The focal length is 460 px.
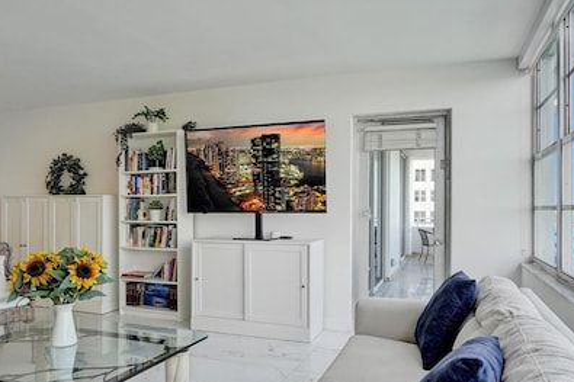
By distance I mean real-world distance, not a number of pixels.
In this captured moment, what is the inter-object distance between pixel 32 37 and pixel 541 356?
12.3ft

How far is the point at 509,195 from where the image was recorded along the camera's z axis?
4082mm

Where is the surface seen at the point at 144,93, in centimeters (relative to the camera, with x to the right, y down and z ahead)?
(-159, -108, 513)

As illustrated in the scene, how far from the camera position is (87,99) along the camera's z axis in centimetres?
537

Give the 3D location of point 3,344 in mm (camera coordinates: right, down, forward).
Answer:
(-1541, 837, 2435)

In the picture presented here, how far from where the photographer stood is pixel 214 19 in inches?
125

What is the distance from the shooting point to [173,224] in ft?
16.1

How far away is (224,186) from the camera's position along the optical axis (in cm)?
468

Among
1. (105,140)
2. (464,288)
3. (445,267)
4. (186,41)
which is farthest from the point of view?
(105,140)

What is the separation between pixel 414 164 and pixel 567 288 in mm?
2099

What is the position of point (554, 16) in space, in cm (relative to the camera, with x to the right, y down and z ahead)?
(166, -108, 300)

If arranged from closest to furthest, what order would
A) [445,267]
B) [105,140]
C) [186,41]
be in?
[186,41] < [445,267] < [105,140]

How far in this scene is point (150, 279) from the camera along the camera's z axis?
4.94m

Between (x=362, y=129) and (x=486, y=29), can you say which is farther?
(x=362, y=129)

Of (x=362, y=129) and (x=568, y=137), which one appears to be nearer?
(x=568, y=137)

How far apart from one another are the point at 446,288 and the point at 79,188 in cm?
453

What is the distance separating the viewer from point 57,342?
2.35 meters

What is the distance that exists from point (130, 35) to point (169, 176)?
72.4 inches

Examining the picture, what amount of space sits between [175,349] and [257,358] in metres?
1.38

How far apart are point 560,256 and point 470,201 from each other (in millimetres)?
1124

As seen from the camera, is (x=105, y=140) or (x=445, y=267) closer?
(x=445, y=267)

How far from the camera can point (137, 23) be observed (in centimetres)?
322

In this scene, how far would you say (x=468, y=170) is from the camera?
4.18 metres
